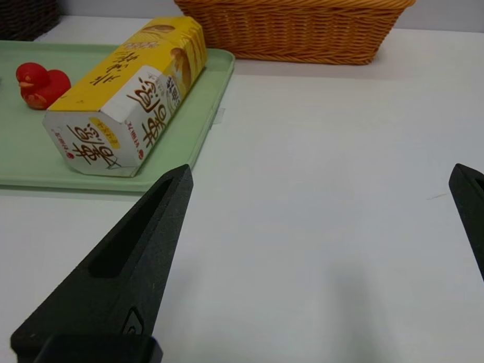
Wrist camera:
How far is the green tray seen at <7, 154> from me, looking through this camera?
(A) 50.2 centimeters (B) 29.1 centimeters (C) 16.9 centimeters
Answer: (B)
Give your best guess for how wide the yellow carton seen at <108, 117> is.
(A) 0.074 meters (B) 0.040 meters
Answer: (A)
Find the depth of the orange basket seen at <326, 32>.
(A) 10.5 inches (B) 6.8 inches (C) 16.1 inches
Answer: (C)
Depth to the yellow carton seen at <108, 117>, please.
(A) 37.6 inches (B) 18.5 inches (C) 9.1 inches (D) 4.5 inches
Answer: (C)
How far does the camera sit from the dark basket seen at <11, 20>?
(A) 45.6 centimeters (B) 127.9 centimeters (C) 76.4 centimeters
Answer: (A)
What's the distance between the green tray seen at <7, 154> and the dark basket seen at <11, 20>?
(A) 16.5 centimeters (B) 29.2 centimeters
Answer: (B)
